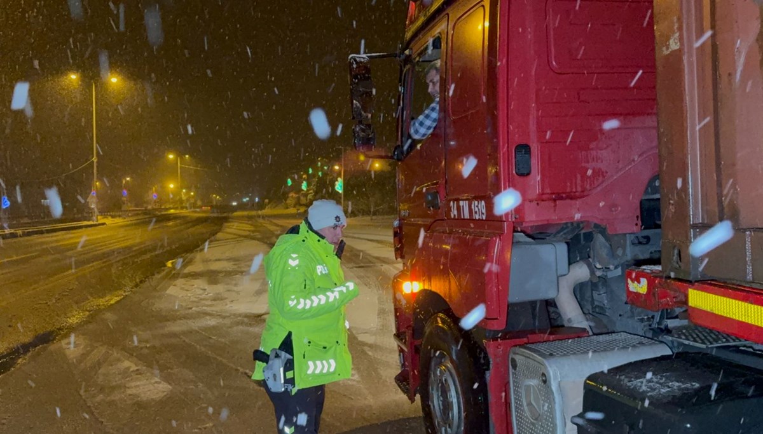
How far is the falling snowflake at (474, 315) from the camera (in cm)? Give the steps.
Endpoints: (460, 327), (486, 305)
True size ~ 17.9 cm
Size in the image = sqrt((486 - 460)**2 + (327 - 305)**2) = 34 px
Focal length ~ 570 px
Distance = focal length * true size / size in the image = 570 * 17.9 / 34 = 300.1 cm
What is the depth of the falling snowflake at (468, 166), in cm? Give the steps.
Endpoints: (475, 157), (463, 177)
True size ~ 13.9 cm
Size in the image = sqrt((475 - 463)**2 + (177 - 157)**2) = 23 px
Distance = focal length * true size / size in the image = 570 * 13.9 / 23 = 344.5 cm
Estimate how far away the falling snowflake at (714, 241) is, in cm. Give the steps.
Endpoints: (689, 253), (732, 225)
True size ~ 17.8 cm
Size in the image = sqrt((732 - 689)**2 + (253 - 225)**2) = 51 px
Distance = focal length * true size / size in the image = 570 * 17.8 / 51 = 198.9 cm
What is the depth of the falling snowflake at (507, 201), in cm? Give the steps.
Endpoints: (493, 210), (521, 195)
True size ~ 17.0 cm
Size in the image = sqrt((521 - 493)**2 + (210 - 195)**2) = 32 px
Distance = focal length * true size / size in the image = 570 * 17.0 / 32 = 302.8 cm
